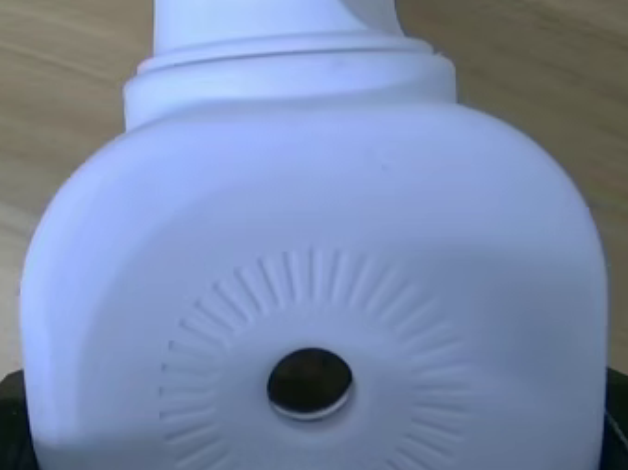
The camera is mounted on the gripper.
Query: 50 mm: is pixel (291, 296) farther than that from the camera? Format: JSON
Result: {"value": true}
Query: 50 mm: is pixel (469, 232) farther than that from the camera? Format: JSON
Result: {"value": true}
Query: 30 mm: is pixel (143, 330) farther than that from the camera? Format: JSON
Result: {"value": true}
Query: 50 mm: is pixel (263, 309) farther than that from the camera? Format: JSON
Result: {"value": true}
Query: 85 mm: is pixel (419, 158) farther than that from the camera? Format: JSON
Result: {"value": false}
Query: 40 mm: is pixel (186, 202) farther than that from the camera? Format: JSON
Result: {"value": true}
